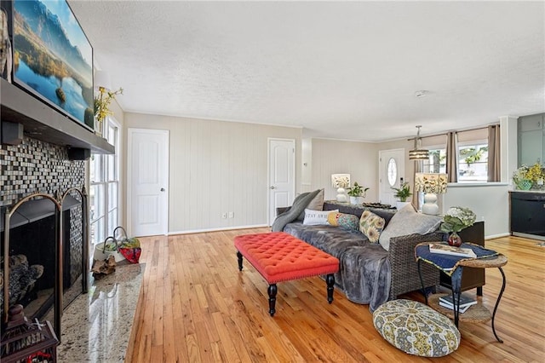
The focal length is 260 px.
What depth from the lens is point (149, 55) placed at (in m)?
2.60

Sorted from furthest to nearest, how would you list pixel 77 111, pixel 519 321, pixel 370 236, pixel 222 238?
pixel 222 238 → pixel 370 236 → pixel 519 321 → pixel 77 111

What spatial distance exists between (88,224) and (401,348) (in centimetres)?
255

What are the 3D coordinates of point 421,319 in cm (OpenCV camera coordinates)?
(102, 95, 179)

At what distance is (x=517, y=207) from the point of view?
5.09 meters

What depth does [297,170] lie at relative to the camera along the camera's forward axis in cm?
625

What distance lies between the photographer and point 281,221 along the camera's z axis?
4145 mm

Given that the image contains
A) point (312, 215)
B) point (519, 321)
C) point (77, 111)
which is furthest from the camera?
point (312, 215)

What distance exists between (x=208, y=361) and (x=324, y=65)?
2.82 metres

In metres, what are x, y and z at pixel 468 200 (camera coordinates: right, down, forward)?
(3.57, 0.35, 4.73)

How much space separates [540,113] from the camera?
4.94 meters

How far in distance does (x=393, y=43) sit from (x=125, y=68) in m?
2.80

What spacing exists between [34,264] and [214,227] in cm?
402

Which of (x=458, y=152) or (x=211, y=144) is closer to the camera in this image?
(x=211, y=144)

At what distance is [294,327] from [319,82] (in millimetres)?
2757

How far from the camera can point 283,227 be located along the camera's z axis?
13.4 ft

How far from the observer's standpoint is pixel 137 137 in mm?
4867

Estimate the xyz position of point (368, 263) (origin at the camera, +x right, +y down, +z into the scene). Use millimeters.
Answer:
(873, 749, 2369)

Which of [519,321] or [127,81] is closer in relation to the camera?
[519,321]

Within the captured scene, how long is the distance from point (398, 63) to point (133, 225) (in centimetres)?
491

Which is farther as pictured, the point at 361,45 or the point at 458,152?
the point at 458,152

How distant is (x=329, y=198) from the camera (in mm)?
8141

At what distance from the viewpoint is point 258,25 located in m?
2.06
